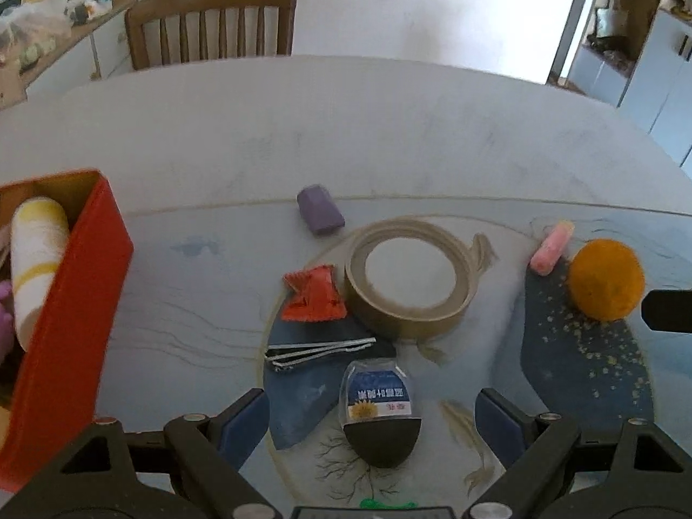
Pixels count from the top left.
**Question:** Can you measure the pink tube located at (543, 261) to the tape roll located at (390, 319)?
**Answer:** distance from the pink tube located at (543, 261) to the tape roll located at (390, 319) is roughly 0.127 meters

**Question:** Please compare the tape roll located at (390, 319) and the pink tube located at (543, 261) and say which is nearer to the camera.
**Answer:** Of the pink tube located at (543, 261) and the tape roll located at (390, 319), the one nearer the lens is the tape roll.

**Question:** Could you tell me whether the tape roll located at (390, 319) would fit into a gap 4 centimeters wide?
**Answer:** no

